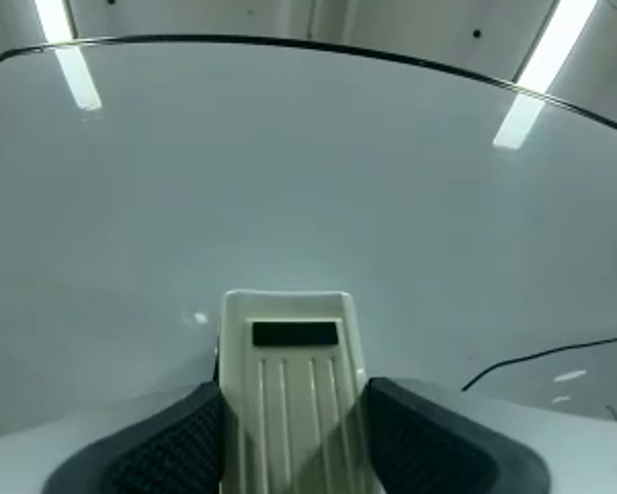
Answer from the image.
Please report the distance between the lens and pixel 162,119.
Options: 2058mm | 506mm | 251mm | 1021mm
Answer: 251mm
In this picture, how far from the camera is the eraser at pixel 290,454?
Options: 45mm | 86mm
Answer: 86mm
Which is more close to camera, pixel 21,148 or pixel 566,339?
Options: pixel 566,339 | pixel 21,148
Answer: pixel 566,339
